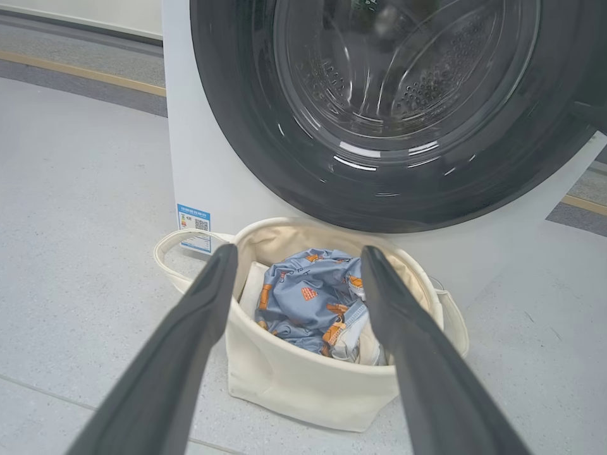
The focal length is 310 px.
quick q: the clothes near [311, 297] farther from cam than the white washing machine near [203, 158]? Yes or no?
Answer: no
Measure how far the washing machine door near [412, 189] and the clothes near [311, 297] are from each other. I need it in centimetres. Round it. Write numbers in words.
Answer: twenty-one centimetres
which is nearer, the spot at [594, 52] or the basket near [297, 385]
Answer: the spot at [594, 52]
Give the depth of the spot at [596, 100] relative to the camera. I need it in centimetres. Round it. Write numbers in words.
Answer: thirty-one centimetres
What depth would a depth sensor at the camera report for the washing machine door near [412, 189] in centimetres? Round it. Write numbers in words.
Answer: forty-four centimetres
